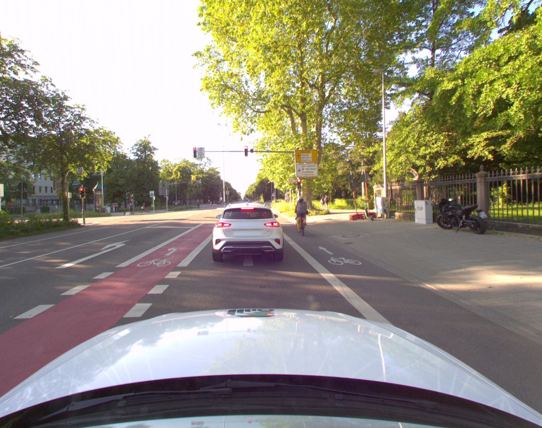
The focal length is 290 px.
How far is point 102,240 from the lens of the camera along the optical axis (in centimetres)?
1134

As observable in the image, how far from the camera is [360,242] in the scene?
33.7 feet

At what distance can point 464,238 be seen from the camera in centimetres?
934

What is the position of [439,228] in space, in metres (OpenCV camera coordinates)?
(6.41, 0.50, 11.69)

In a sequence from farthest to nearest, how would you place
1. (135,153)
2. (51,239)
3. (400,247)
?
(135,153) > (51,239) > (400,247)

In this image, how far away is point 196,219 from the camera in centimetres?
2403

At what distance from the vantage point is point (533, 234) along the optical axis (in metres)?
9.10

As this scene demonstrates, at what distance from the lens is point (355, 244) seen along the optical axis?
10003 millimetres

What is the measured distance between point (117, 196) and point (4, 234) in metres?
49.8

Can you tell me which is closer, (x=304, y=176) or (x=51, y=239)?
(x=51, y=239)

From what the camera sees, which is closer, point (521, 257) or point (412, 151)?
point (521, 257)

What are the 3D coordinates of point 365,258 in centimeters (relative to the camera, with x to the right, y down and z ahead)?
(247, 115, 796)

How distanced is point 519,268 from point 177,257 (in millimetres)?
7540

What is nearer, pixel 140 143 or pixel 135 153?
pixel 135 153

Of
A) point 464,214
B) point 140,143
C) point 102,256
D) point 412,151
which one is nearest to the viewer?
point 102,256

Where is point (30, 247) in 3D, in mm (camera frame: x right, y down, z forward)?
(-9270, 1263, 10326)

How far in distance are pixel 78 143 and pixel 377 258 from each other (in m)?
20.6

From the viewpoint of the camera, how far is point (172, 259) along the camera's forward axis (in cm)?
748

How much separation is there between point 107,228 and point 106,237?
664 centimetres

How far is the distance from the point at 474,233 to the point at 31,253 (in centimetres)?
1442

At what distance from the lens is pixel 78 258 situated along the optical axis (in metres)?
7.66

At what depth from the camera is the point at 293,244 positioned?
1012cm

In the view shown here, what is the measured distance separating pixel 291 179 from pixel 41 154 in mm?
17812
